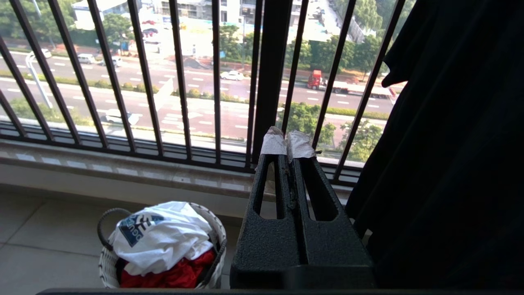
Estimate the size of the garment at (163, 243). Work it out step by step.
True size: about 19.6 cm
Endpoints: (149, 207), (173, 266)
Size in the image = sqrt((173 - 149)^2 + (266 - 207)^2) = 64 px
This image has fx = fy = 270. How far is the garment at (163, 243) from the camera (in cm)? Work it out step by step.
Depth = focal length * true size / size in the image = 270 * 19.6 / 64 = 82.7 cm
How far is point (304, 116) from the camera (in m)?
1.017
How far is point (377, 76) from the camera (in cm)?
85.7
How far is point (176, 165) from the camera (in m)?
1.199
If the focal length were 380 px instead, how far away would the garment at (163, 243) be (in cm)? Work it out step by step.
Depth = focal length * true size / size in the image = 380 * 19.6 / 64 = 116.4 cm
